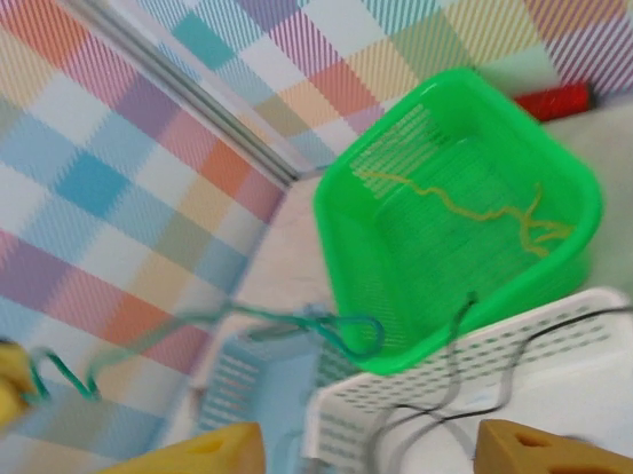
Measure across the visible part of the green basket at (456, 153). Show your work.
Physical size ≈ 27.7 cm
Edges: (328, 265), (570, 153)
Size in the image = √((570 − 328)² + (265 − 153)²) = 267 px
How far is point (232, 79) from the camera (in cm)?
79.1
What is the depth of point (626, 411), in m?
0.341
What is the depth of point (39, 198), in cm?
69.9
